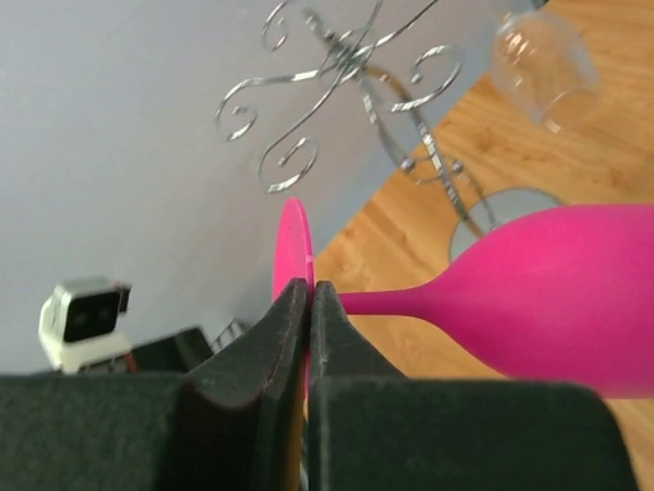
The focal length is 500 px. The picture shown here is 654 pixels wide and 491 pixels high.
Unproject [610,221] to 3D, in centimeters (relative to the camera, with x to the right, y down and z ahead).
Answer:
(8.9, -0.8, 15.4)

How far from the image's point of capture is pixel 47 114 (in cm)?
57.9

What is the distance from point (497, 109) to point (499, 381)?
72.9 cm

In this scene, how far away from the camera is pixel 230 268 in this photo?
2.604 ft

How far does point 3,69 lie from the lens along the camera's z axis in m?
0.538

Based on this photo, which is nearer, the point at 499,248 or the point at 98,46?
the point at 499,248

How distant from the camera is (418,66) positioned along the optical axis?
0.747 metres

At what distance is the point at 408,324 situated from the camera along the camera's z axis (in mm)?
623

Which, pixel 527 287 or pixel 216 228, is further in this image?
pixel 216 228

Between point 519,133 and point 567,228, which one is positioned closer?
point 567,228

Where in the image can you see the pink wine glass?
(604, 300)

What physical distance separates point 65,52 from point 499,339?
1.928ft

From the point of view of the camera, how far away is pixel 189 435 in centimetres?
3.6

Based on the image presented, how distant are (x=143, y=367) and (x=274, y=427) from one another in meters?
0.358

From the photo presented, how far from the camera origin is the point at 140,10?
56.3 cm

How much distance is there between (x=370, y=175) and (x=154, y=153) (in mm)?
336

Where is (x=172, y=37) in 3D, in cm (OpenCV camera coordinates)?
(-18.7, -25.2, 59.2)

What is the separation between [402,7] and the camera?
27.16 inches
